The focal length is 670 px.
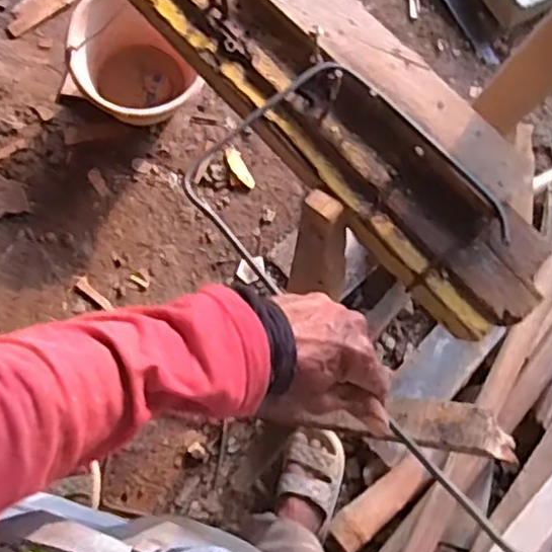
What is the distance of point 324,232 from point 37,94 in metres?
1.091

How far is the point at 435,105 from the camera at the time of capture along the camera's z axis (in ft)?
2.028

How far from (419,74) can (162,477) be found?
1022 millimetres

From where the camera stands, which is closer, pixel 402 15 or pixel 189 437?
pixel 189 437

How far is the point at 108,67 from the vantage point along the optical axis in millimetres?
1442

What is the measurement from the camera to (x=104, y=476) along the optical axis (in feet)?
4.422

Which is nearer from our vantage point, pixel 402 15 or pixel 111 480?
pixel 111 480

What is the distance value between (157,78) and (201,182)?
0.253 m

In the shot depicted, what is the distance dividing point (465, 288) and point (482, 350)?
31.80 inches

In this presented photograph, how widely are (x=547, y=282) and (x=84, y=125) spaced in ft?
3.399

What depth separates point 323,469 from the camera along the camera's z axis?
135.3cm

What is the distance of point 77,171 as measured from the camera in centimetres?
148.5

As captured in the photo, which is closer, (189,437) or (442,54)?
(189,437)

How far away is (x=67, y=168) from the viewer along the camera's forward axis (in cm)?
147.9

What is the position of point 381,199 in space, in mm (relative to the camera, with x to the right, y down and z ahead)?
(97, -71, 620)

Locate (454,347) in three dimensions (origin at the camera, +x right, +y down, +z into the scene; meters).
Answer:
(0.355, 0.141, 1.382)

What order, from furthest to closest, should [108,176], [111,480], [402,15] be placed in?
[402,15] > [108,176] > [111,480]

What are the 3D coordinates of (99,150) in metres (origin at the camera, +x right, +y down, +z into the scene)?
(-0.398, -0.283, 1.483)

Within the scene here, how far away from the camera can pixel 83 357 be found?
40.4 cm

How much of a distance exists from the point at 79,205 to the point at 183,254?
267 millimetres

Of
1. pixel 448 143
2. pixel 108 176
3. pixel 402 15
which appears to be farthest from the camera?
pixel 402 15

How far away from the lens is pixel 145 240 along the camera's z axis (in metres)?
1.460

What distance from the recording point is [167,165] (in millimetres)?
1489
